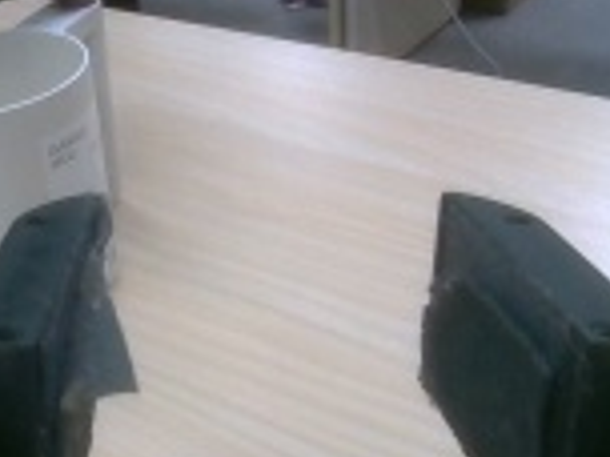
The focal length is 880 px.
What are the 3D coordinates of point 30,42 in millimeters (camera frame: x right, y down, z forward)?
(-107, -73, 327)

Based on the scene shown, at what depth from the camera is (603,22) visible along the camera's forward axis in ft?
7.206

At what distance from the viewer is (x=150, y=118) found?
481mm

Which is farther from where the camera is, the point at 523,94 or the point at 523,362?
the point at 523,94

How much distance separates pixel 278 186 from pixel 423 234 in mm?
74

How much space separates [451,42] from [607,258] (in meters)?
1.825

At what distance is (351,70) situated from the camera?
528 mm

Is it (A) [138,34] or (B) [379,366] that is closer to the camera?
(B) [379,366]

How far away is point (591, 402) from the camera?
7.5 cm

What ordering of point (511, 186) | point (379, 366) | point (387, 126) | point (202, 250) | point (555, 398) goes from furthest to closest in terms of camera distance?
point (387, 126) → point (511, 186) → point (202, 250) → point (379, 366) → point (555, 398)

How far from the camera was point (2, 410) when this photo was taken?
7.1 centimetres

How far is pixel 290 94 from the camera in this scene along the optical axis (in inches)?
19.76

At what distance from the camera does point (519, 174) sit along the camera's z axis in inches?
16.45

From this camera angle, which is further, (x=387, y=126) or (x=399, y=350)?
(x=387, y=126)

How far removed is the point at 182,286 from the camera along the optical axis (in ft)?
1.154

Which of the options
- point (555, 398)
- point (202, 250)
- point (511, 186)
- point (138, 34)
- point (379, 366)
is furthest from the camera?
point (138, 34)

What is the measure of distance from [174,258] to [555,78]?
171.0 cm

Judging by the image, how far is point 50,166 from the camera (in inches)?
11.46

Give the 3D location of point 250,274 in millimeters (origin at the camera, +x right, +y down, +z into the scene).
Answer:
(-23, 19, 358)

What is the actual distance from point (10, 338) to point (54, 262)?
0.015m

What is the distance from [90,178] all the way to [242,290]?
3.07 inches

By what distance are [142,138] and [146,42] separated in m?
0.145

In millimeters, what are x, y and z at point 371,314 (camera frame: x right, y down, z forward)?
(23, 32, 335)
